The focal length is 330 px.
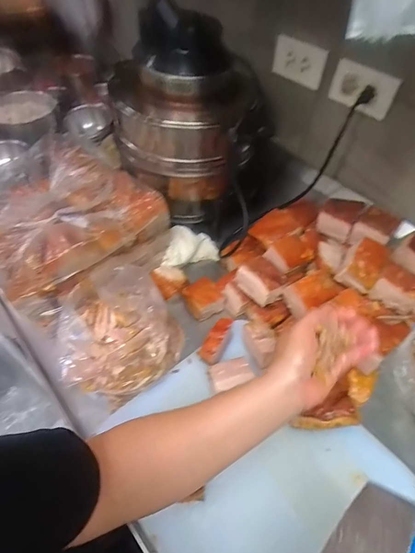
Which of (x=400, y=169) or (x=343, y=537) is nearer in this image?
(x=343, y=537)

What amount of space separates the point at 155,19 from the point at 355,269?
559mm

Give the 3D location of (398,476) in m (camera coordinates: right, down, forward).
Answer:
(0.289, 0.302, 0.493)

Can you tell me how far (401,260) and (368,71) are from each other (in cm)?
34.8

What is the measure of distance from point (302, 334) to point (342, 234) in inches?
14.87

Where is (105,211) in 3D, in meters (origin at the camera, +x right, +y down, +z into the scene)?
(-0.198, -0.126, 0.632)

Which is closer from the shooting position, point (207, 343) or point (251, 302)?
point (207, 343)

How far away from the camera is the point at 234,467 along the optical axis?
486mm

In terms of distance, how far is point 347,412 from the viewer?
0.503 meters

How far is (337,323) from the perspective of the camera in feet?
1.386

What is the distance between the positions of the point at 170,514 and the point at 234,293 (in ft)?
1.245

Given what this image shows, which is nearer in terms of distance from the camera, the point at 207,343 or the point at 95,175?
the point at 207,343

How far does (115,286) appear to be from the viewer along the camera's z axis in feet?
1.786

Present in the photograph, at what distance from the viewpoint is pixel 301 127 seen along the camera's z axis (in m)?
0.719

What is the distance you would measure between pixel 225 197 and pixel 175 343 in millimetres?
355

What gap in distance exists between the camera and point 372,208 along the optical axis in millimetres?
689

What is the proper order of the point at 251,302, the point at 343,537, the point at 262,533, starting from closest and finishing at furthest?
the point at 343,537
the point at 262,533
the point at 251,302

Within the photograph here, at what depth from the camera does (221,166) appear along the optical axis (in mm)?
681

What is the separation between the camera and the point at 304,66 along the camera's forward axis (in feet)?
2.234

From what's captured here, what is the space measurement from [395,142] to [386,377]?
17.45 inches

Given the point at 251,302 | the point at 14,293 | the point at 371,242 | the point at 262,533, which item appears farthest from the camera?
the point at 251,302

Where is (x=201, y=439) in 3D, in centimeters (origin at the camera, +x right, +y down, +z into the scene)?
(-0.6, 18.0, 36.1)

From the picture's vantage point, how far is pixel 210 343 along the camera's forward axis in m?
0.555
